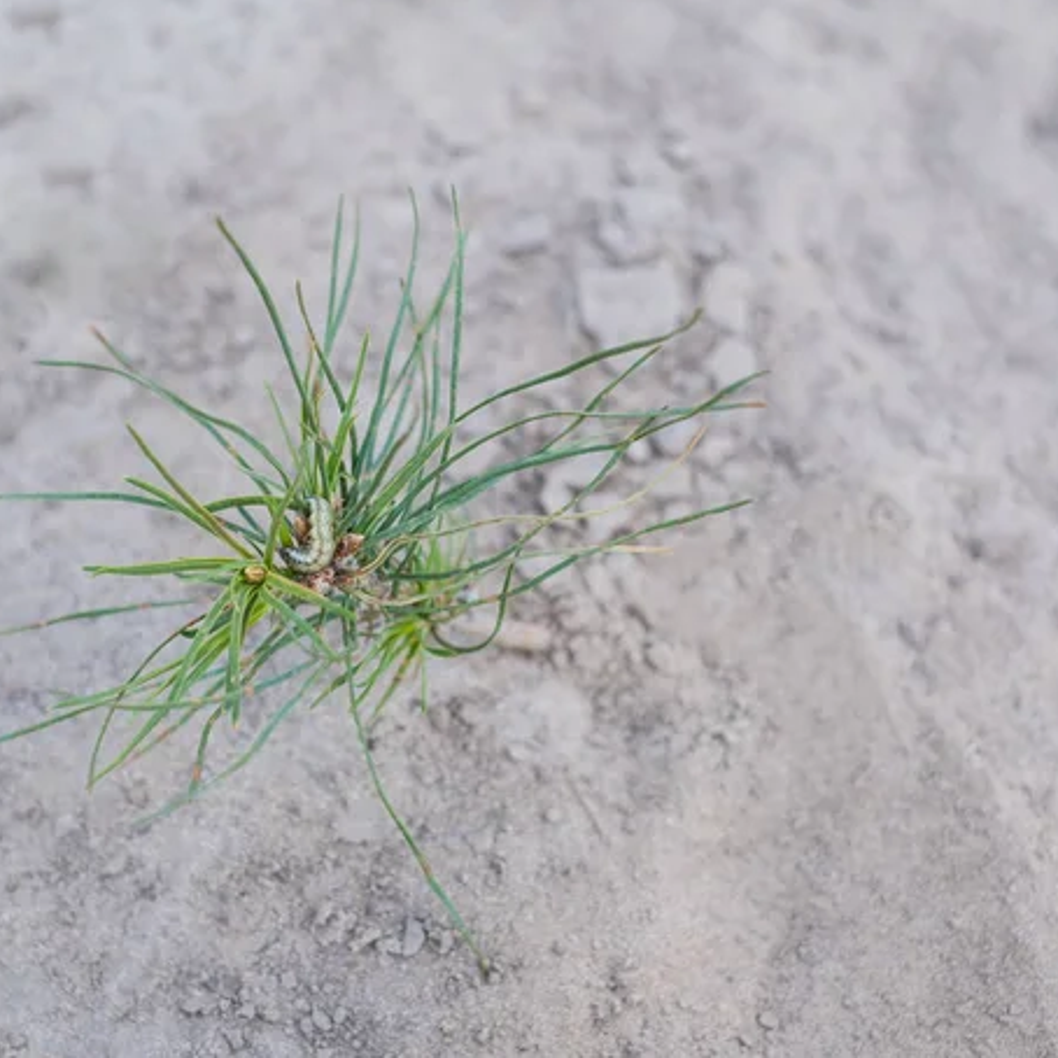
[request] Before I go further, how long is the small stone seen at (630,304)?
[reply] About 2.3 cm.
[request] which one is more distant the small stone seen at (630,304) or the tiny green sprout seen at (355,525)
[reply] The small stone.
